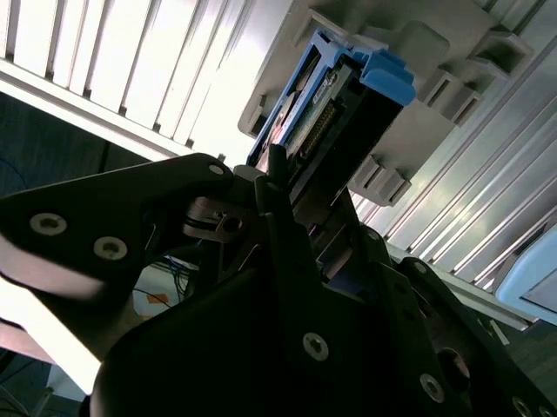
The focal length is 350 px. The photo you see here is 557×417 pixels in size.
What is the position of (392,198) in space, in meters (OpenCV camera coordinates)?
(0.131, -0.009, 0.392)

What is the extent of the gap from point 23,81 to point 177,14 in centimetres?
18.7

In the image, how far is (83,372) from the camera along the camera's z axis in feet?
0.22

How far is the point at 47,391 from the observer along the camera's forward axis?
183.9 centimetres

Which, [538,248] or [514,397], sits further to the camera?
[538,248]

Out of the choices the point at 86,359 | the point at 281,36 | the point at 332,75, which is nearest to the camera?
the point at 86,359

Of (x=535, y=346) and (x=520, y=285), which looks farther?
(x=535, y=346)

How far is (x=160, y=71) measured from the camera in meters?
0.36

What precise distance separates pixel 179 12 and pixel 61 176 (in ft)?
4.13

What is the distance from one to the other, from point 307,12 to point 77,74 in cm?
24.6

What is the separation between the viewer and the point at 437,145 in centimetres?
38.2

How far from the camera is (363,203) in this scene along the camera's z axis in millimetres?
431

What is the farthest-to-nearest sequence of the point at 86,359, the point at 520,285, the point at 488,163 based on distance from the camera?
the point at 520,285 > the point at 488,163 > the point at 86,359

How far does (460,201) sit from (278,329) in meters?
0.42

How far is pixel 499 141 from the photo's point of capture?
0.39 m

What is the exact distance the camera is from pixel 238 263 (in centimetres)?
10.4

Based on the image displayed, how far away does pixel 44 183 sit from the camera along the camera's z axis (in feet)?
4.44

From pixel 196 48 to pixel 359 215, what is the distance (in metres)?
0.27

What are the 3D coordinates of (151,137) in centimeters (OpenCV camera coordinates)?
(-14.4, -7.9, 39.2)

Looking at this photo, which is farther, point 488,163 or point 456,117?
point 488,163

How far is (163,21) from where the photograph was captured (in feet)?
1.09

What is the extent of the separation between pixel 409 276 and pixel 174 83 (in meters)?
0.33

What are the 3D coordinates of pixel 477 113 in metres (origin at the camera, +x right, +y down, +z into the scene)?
(0.216, -0.101, 0.370)
